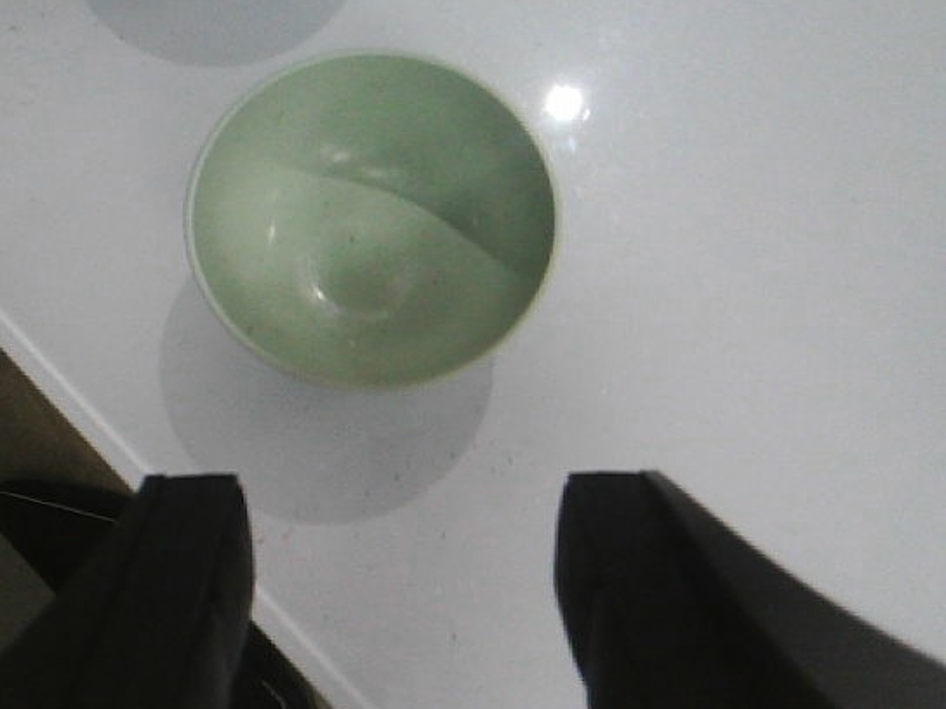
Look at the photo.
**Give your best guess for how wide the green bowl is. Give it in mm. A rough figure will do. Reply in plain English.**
Best guess: 129 mm.

